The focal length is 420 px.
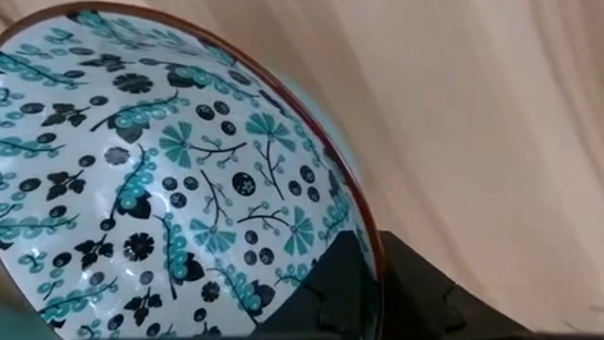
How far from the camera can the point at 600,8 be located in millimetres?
109

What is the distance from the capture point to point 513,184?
13.3 centimetres

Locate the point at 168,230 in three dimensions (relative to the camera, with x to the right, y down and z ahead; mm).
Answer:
(-48, 22, 153)

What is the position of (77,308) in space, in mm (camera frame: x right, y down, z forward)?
(-76, 47, 145)

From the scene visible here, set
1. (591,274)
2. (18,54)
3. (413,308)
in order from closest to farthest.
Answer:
(413,308), (18,54), (591,274)

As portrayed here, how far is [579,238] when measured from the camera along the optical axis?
135mm

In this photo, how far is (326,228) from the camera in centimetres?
12.7

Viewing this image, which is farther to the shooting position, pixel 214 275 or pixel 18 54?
pixel 214 275

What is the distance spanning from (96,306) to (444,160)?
0.421 feet

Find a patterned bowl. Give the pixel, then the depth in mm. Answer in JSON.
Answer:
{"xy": [156, 183], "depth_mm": 152}

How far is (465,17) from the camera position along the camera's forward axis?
0.385 feet

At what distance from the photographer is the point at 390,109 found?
133 mm

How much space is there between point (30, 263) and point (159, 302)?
0.043 m

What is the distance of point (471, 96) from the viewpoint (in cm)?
12.5

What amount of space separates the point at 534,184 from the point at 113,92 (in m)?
0.139

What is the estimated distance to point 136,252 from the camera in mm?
152

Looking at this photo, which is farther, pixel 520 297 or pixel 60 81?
pixel 520 297

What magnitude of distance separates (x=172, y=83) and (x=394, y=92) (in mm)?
70
